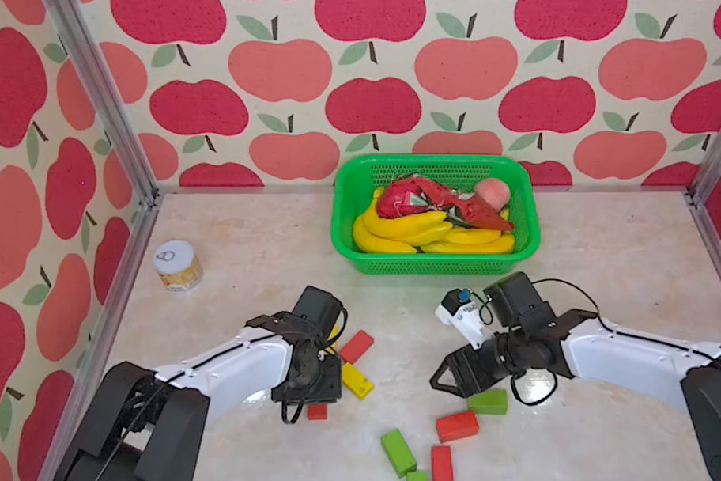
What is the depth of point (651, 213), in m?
1.201
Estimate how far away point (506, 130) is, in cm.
117.2
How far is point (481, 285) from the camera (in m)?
1.081
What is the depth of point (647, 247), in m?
1.147
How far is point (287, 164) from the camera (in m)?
1.226
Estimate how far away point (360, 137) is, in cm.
117.4
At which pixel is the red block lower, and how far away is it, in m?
(442, 456), 0.863 m
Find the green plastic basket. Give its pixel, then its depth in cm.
(356, 177), 115.3 cm
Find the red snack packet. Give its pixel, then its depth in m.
(403, 197), 1.104 m
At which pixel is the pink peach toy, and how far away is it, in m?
(497, 191), 1.135 m
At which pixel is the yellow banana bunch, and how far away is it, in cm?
(435, 233), 104.9 cm
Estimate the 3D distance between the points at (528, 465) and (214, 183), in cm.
84.7
